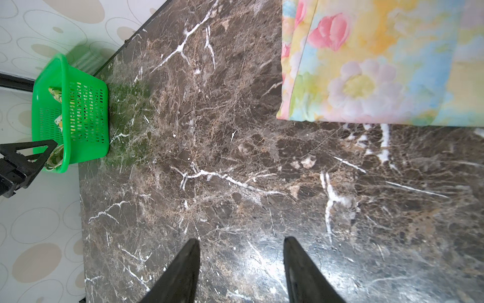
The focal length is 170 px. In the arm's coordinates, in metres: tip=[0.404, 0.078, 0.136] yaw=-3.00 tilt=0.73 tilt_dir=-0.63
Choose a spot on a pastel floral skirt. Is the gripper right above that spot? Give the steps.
Pastel floral skirt: at (380, 61)
Where the gripper would land: (298, 199)
Error right in the picture ≈ 0.073 m
Error up in the picture ≈ 0.122 m
Picture right, in the arm's axes = (cos(yaw), sin(yaw)) = (cos(-3.00), sin(-3.00)) = (-0.990, -0.141)
Picture up, in the arm's axes = (-sin(yaw), cos(yaw)) = (0.141, -0.990)
Move = error right * picture right + error up * picture up = 0.073 * (-0.990, -0.141) + 0.122 * (0.141, -0.990) = (-0.055, -0.131) m
Target = tip + move = (0.404, 0.078) + (-0.055, -0.131) = (0.349, -0.053) m
Length of the move = sqrt((-0.055)^2 + (-0.131)^2) = 0.142 m
Lined up (within 0.02 m)? 0.142 >= 0.02, so no
